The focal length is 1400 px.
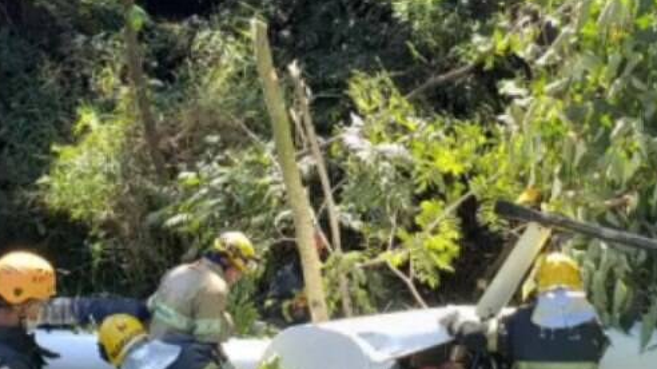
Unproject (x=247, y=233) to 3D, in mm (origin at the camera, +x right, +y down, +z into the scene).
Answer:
(-404, 243, 6985)

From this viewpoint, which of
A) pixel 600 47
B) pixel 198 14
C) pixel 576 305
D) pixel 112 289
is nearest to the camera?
pixel 576 305

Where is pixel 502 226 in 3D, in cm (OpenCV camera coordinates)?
(84, 20, 677)

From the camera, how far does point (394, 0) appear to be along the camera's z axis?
8.46m

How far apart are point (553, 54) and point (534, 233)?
1126 millimetres

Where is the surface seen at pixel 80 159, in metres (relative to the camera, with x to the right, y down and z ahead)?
(-1.34, -0.13, 7.55)

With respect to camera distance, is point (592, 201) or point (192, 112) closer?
point (592, 201)

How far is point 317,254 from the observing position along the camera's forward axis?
250 inches

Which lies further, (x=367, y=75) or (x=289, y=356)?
(x=367, y=75)

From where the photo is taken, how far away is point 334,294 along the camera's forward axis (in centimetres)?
653

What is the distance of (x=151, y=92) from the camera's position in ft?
26.4

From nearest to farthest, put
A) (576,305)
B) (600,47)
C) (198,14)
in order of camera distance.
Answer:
(576,305)
(600,47)
(198,14)

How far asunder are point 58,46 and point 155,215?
2.18 meters

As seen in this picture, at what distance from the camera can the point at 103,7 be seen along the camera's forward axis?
901 centimetres

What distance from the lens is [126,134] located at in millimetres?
7608

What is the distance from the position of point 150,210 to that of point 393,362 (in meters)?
2.56

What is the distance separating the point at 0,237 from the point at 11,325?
349 centimetres

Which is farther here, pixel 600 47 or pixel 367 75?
pixel 367 75

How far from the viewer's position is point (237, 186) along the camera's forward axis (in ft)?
23.2

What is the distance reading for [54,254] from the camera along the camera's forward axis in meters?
7.94

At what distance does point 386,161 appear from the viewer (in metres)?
6.79

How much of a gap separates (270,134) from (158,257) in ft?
2.95

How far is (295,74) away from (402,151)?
65cm
